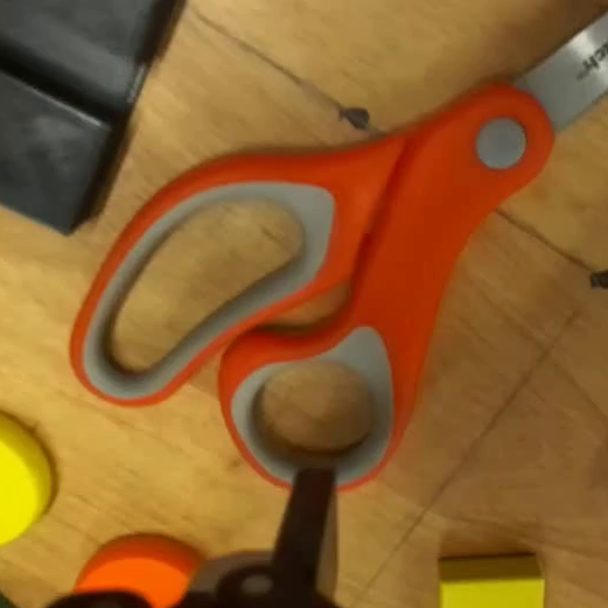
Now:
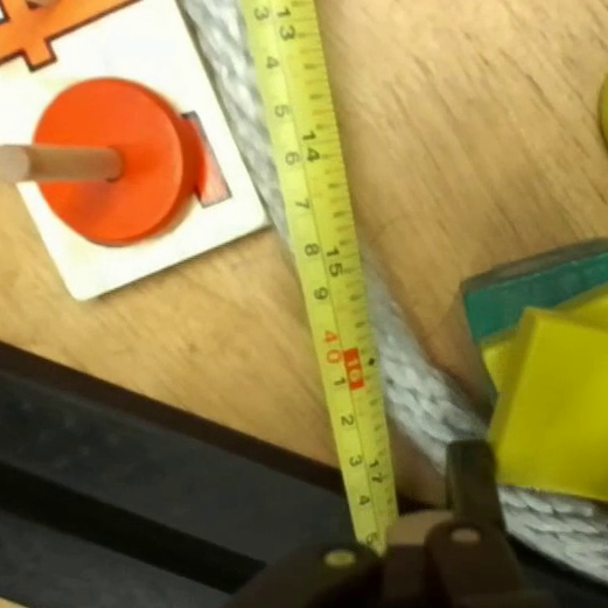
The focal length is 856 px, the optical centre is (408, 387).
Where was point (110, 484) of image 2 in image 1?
out of view
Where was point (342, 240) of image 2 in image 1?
out of view
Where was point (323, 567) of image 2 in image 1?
on the gripper
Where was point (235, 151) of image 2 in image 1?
out of view
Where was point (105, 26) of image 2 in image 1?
out of view
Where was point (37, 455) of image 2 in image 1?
out of view
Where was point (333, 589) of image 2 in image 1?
on the gripper
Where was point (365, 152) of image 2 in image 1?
out of view
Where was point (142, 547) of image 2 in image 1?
out of view
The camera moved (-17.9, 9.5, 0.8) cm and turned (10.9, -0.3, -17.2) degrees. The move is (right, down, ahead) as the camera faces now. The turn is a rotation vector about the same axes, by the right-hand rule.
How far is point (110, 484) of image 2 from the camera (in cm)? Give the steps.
Match in image 1: out of view, so can't triangulate
Depth by eye ~ 22.4 cm
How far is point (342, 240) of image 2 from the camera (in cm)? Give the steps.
Match in image 1: out of view, so can't triangulate
Depth by eye ~ 19.3 cm
